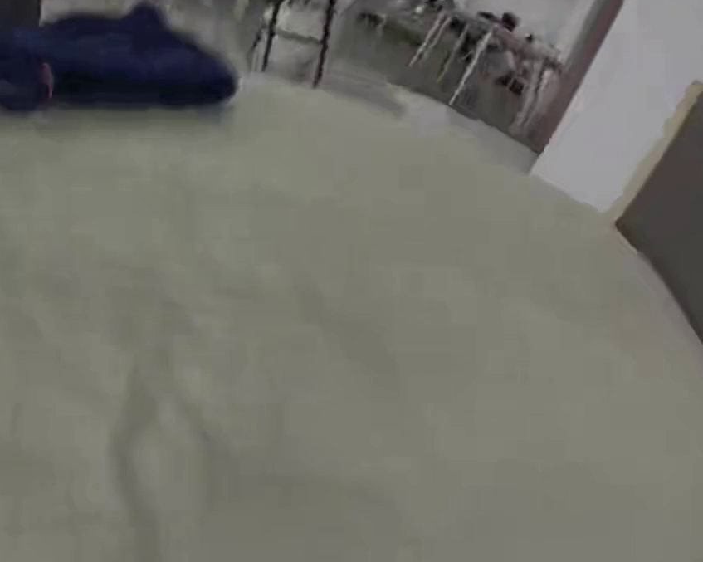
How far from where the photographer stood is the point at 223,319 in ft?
0.853

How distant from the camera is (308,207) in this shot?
39.6 cm

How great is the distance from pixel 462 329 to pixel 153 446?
0.801 ft

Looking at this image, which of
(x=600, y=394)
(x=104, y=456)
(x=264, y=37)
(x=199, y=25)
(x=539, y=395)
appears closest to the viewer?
(x=104, y=456)

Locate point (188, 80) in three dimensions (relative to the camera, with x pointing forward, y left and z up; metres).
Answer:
(0.465, 0.156, 0.221)

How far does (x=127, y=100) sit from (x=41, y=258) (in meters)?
0.274

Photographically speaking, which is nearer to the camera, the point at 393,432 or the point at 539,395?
the point at 393,432

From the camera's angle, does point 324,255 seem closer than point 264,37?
Yes

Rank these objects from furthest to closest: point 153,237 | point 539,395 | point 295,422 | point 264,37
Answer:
point 264,37 > point 539,395 > point 153,237 > point 295,422

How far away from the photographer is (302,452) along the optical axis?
216 mm

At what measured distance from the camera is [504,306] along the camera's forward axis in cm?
41.3

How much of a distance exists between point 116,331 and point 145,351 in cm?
2.0

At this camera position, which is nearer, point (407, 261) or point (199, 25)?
point (407, 261)

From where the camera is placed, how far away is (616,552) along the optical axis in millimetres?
263

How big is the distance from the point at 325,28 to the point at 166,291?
2767mm

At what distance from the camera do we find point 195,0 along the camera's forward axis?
14.675 feet

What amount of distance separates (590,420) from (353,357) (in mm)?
219

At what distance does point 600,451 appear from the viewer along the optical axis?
33.2 cm

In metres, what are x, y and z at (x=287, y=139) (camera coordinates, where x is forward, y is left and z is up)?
(0.502, 0.061, 0.154)

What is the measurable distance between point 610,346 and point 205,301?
1.401 ft

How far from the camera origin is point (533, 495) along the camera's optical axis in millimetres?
264

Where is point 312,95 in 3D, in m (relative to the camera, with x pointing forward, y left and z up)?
(0.688, 0.044, 0.279)

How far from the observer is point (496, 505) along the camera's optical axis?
0.245 metres
